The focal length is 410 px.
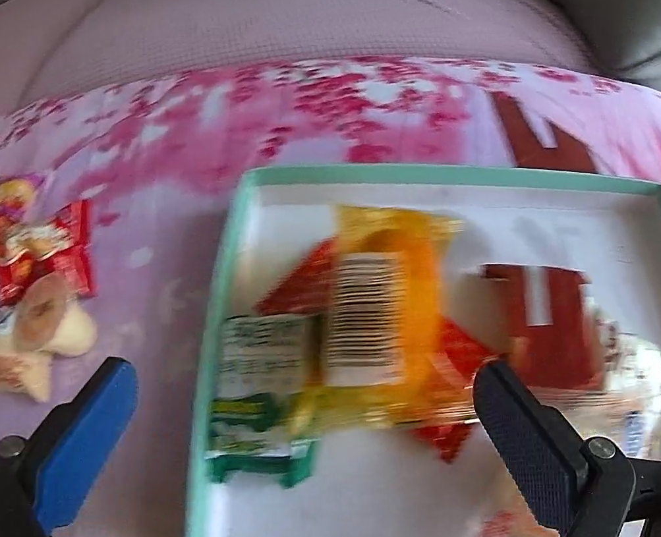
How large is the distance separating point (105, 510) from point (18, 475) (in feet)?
0.439

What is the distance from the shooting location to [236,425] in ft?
0.488

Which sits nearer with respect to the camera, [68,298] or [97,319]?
[68,298]

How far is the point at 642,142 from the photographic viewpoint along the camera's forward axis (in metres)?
0.267

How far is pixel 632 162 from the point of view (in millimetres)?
255

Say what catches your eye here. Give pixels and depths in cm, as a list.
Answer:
- green-rimmed tray (273, 228): 22.4 cm
- red carton (549, 317): 16.7 cm
- green-and-white packet (262, 391): 15.4 cm
- barcode (376, 305): 13.7 cm

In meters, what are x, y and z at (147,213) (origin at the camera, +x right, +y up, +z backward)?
(-0.115, 0.034, -0.235)

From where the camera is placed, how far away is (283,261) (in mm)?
214

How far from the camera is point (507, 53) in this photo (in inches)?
13.31

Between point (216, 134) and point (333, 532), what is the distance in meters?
0.253

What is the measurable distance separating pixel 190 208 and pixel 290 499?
0.174m

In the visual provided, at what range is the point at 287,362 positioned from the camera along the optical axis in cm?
15.8

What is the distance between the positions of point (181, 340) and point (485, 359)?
0.485 ft

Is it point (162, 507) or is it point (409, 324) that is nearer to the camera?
point (409, 324)

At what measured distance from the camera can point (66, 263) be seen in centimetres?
19.4

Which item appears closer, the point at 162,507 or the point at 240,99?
the point at 162,507

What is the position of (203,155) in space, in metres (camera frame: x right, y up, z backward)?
(-0.085, 0.076, -0.257)

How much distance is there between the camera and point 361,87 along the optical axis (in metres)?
0.289
